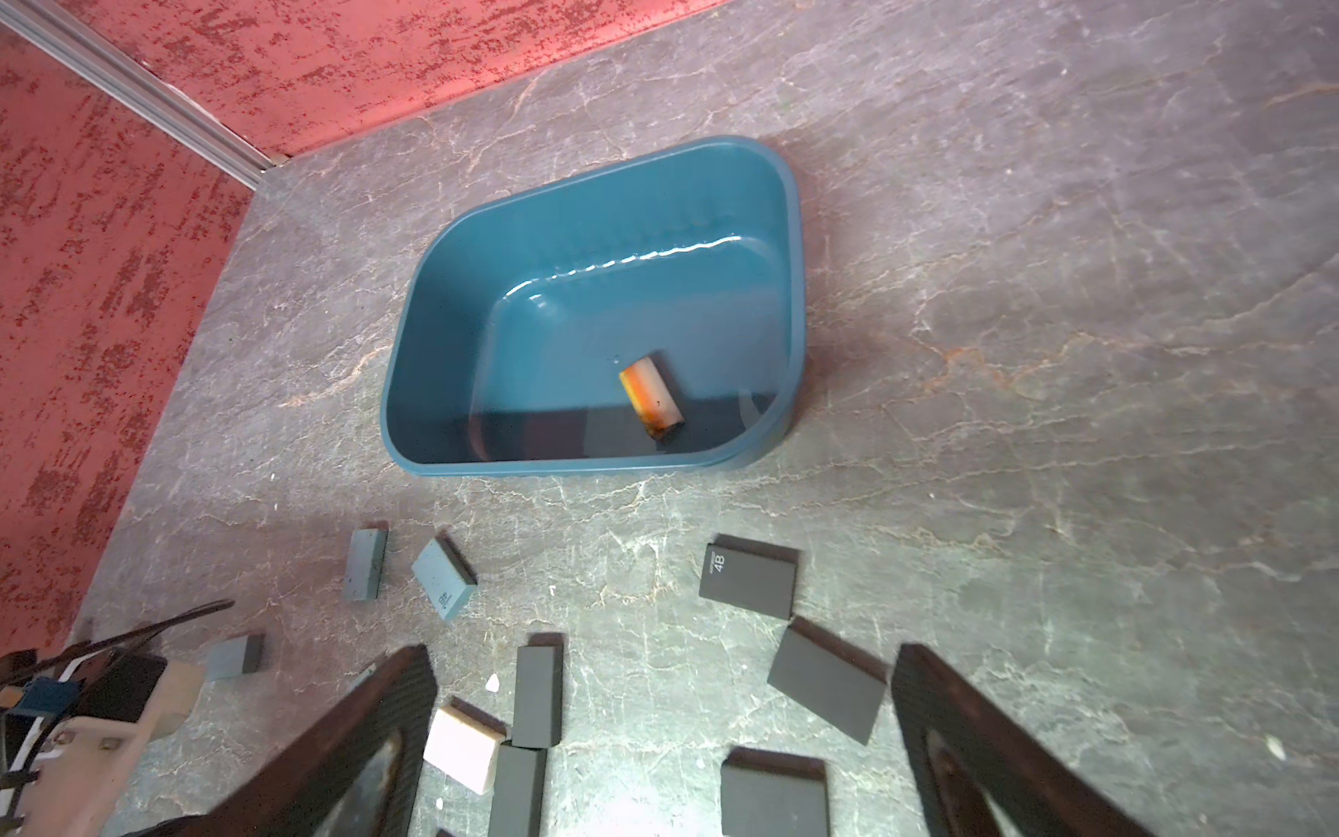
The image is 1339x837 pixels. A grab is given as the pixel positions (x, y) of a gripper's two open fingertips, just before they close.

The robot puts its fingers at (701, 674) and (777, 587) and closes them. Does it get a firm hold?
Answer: No

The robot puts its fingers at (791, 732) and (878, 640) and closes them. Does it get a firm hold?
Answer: Yes

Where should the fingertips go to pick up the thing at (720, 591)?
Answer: [[746, 700], [845, 608]]

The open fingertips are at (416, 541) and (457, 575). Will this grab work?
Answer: No

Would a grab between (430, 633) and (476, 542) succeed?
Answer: Yes

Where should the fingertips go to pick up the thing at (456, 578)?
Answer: [[425, 607], [471, 546]]

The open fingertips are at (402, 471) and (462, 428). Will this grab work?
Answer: Yes

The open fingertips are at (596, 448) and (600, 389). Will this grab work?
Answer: No

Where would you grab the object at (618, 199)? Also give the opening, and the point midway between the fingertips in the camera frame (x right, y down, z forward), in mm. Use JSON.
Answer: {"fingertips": [[741, 286], [847, 273]], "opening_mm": 52, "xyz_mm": [66, -61, 235]}

